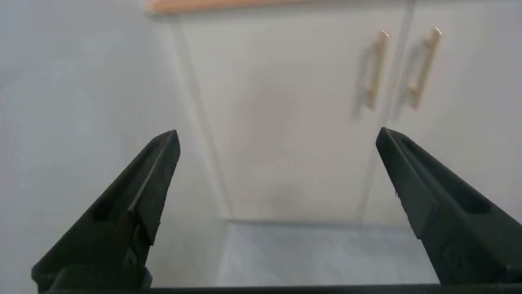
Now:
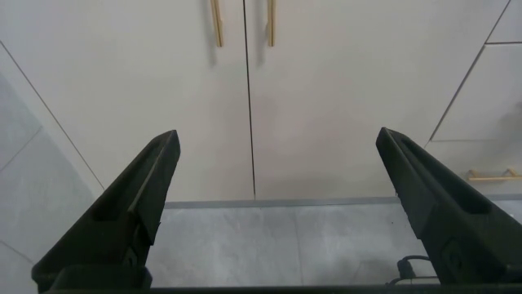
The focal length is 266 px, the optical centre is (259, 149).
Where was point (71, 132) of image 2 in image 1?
[220, 170]
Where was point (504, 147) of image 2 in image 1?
out of view
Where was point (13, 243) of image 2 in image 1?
[188, 256]
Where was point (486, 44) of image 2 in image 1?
out of view
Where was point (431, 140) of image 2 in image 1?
out of view
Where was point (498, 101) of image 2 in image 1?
out of view
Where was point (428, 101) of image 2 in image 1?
out of view
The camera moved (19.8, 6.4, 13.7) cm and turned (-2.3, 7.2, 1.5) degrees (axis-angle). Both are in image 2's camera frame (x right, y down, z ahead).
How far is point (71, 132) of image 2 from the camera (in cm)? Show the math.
In image 1: (220, 170)
Lens distortion: small
Corrected for the turn = (220, 170) rotated by (2.3, -7.2, -1.5) degrees = (186, 161)
Disparity in x = 186 - 71 = 115 px
Pixels from centre = 186 - 259 = -73 px
Depth = (focal length * move right - pixels from centre * move ahead) / disparity = (266 * 19.8 - (-73) * 13.7) / 115 = (5266.8 - (-1000.1)) / 115 = 6266.9 / 115 = 54.5 cm
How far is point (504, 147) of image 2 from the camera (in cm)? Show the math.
In image 1: out of view, so can't triangulate
Depth by eye: about 59.6 cm
